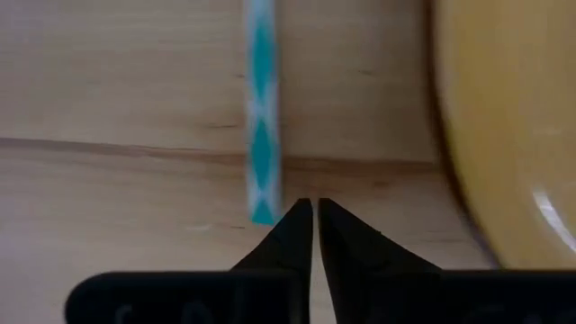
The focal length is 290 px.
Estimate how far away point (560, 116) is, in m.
0.08
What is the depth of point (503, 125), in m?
0.09
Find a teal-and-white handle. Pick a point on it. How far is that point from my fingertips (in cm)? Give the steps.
Where the fingertips would meet: at (317, 215), depth ≈ 11.0 cm
Teal-and-white handle: at (262, 108), depth ≈ 10.5 cm
Ahead = object depth − fingertip depth = 10.5 − 11.0 = -0.5 cm
Right of the fingertips ≈ -2.0 cm
Down from the fingertips ≈ -3.9 cm
Straight-line distance = √(ahead² + right² + down²) = √((-0.5)² + (-2.0)² + (-3.9)²) = 4.4 cm
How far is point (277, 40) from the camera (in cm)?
9.6
